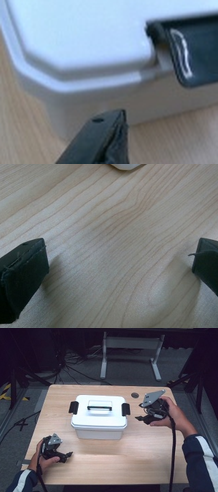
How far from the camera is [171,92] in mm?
235

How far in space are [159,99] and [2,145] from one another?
0.396ft

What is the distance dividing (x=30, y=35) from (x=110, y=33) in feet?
0.11

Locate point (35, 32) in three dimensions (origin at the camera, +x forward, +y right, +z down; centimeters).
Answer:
(15.7, -2.9, -2.0)

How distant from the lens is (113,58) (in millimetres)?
157

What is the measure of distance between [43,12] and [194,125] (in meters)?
0.18

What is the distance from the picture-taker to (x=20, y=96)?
0.959 feet

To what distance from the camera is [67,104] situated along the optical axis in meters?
0.17

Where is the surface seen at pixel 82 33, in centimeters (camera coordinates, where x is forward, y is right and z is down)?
(15.9, -1.0, -2.0)

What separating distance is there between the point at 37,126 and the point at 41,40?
140 mm

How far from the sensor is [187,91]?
0.795ft

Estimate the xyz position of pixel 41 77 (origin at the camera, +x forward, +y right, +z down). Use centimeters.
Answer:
(16.1, -2.7, -0.1)

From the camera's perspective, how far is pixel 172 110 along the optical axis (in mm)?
280

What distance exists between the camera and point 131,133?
289 millimetres

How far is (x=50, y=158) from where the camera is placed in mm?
276

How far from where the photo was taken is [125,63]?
0.16 metres
